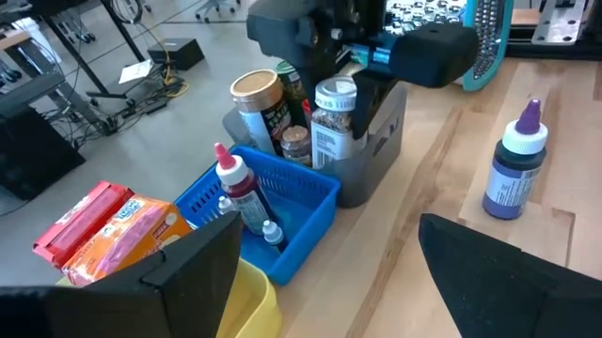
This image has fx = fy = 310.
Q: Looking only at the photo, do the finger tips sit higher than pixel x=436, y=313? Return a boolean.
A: True.
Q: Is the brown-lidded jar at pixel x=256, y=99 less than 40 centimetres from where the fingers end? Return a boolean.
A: True
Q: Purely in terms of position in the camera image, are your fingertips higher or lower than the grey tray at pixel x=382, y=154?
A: Lower.
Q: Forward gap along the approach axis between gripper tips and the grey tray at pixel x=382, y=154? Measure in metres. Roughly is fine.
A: Around 0.21 metres.
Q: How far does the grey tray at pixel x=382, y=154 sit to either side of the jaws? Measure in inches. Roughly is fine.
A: 3 inches to the right.
